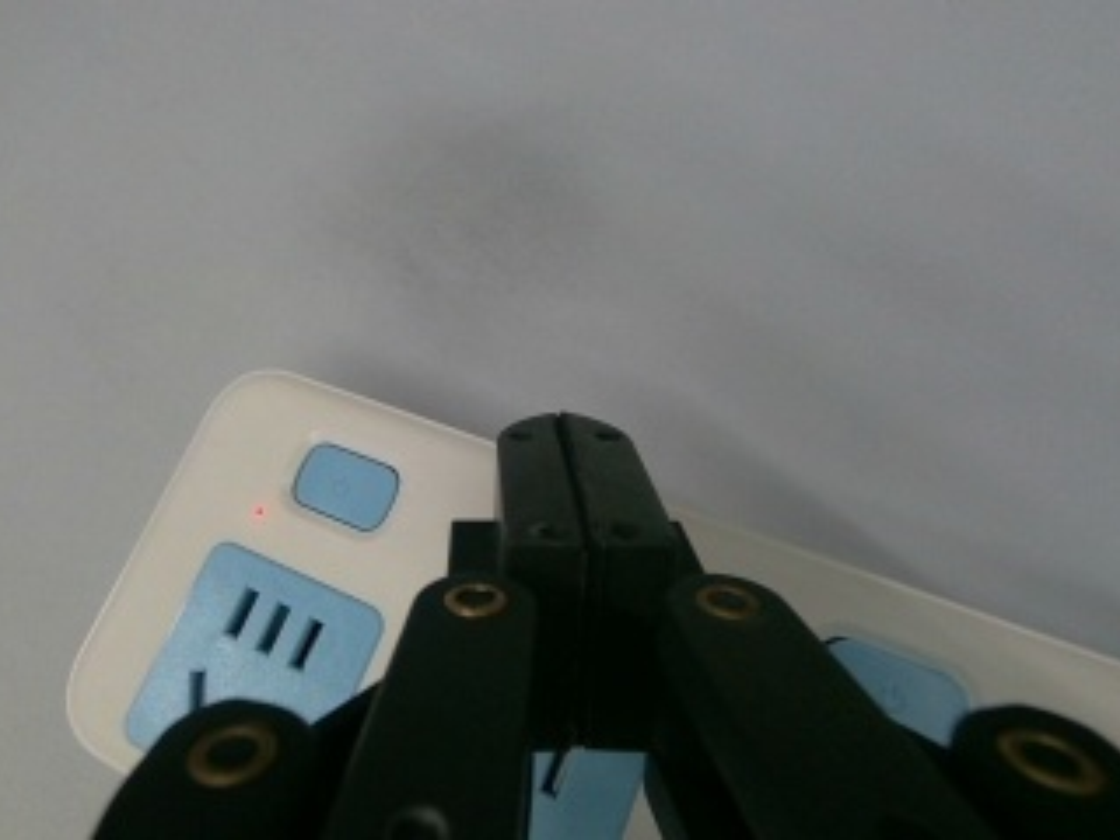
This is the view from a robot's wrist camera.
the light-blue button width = 11mm
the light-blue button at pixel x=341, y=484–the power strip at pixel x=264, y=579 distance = 19mm
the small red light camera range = 127mm
